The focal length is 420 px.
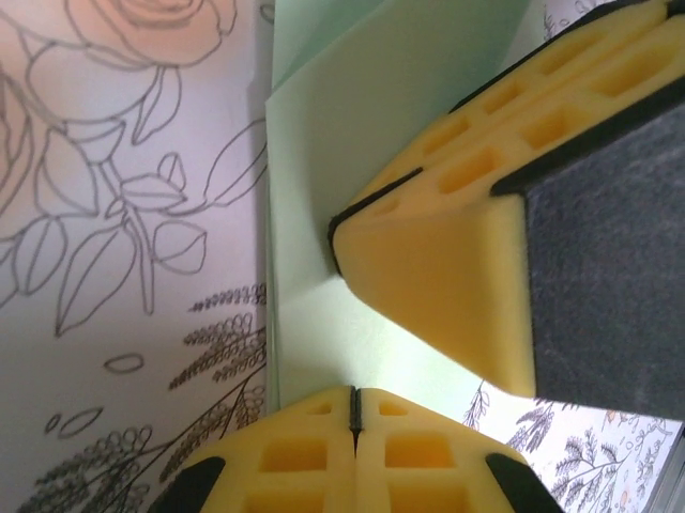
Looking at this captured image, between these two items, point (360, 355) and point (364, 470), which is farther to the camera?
point (360, 355)

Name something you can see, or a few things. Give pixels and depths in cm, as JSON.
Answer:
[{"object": "paper", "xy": [320, 160], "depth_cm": 8.4}]

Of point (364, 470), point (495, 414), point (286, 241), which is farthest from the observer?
point (495, 414)

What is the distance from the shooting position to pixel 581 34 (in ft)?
0.245

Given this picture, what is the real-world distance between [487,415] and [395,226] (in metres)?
0.096

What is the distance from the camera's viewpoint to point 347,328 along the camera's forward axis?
9.2 cm

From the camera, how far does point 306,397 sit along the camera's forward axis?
8.8cm

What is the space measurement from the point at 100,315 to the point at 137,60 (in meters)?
0.040

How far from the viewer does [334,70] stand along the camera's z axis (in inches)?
3.28

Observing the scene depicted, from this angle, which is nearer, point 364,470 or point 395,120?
point 364,470

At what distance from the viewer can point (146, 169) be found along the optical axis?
0.215 feet

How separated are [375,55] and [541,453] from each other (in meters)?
0.155

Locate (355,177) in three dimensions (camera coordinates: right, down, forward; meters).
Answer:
(0.002, -0.017, 0.089)

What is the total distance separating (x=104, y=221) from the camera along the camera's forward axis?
63mm

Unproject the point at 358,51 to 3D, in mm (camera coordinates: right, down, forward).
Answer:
(2, -43, 86)

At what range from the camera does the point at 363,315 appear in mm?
94

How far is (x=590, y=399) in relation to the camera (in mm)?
63

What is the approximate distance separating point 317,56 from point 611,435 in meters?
0.225
